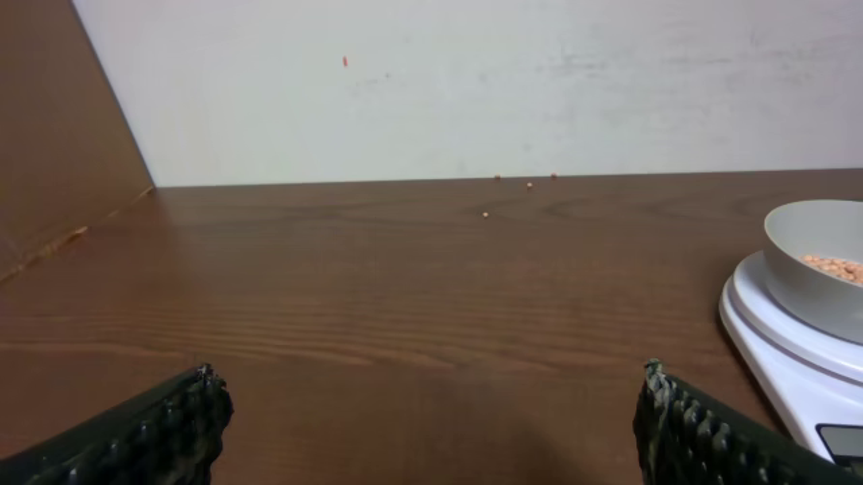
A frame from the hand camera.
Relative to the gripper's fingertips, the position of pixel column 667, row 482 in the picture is lower.
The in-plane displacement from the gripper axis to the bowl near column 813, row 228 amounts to 27.6 cm to the right and 5.7 cm down.
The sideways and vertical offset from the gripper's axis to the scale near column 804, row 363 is 22.4 cm to the right and 10.9 cm down.
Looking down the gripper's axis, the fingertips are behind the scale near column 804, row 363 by 13.4 cm.
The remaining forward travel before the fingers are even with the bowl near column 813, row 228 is 21.8 cm.
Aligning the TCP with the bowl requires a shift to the right.
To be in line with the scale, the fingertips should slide 22.4 cm to the right.
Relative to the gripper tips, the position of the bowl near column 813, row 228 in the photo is higher.
